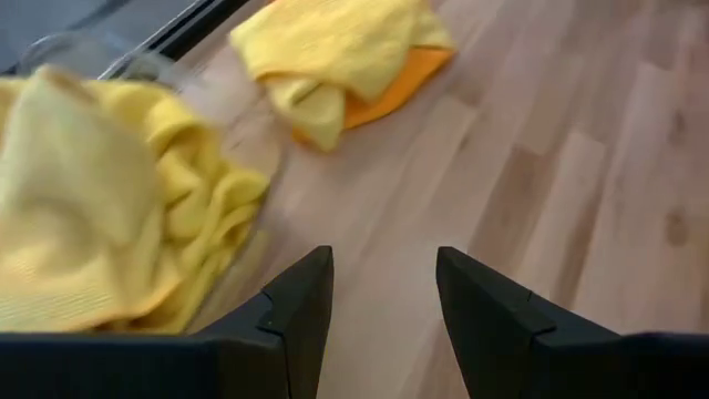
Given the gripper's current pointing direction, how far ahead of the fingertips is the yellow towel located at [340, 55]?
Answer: Around 0.226 m forward.
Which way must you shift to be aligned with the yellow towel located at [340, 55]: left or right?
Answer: Left, as far as I can tell.
